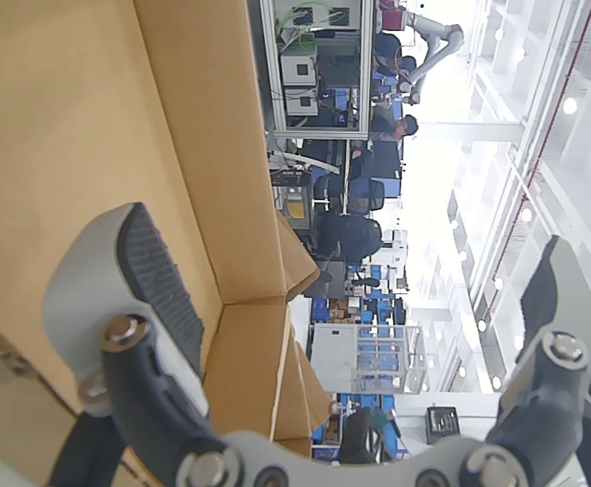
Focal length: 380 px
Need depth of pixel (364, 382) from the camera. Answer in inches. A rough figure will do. Approximately 254 in
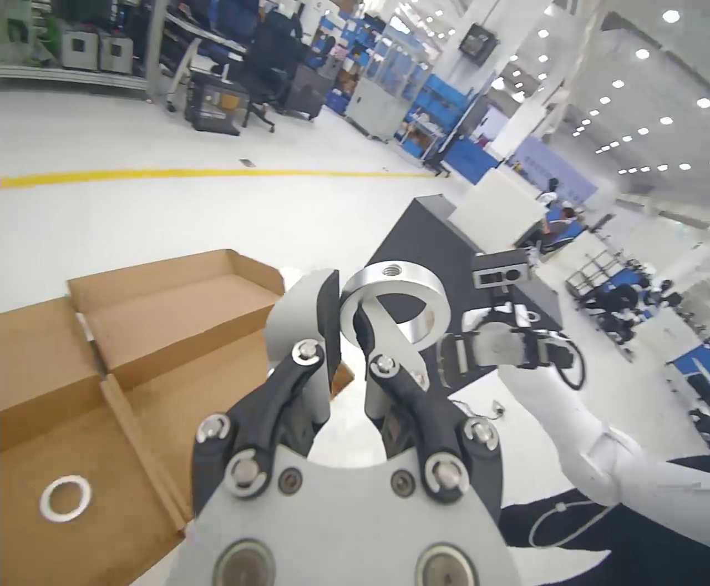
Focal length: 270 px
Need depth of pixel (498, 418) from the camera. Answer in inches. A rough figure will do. Approximately 73 in
